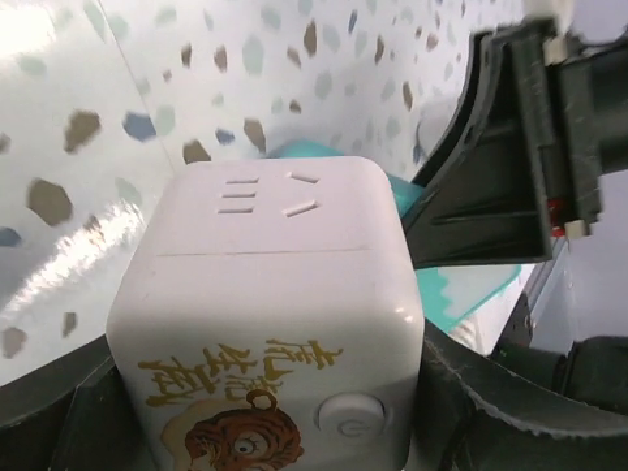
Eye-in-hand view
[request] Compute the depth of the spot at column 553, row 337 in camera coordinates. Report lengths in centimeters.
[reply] 69.4
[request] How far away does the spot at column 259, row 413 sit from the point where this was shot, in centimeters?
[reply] 9.7
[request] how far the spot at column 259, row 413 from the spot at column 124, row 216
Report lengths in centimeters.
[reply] 14.0
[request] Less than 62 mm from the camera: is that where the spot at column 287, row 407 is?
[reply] No.
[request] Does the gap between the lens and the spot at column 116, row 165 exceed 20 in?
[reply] No.
